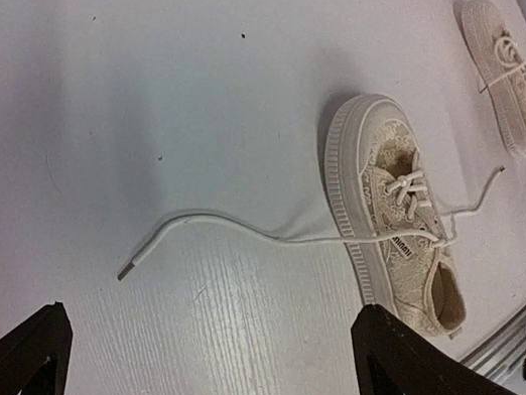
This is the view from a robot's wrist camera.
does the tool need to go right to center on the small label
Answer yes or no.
yes
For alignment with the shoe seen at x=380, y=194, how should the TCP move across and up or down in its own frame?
139 mm right, 60 mm down
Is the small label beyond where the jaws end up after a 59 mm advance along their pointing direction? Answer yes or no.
yes
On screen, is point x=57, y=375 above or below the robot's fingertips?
below
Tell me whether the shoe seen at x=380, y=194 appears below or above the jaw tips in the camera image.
above
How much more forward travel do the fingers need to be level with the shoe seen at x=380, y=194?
165 mm
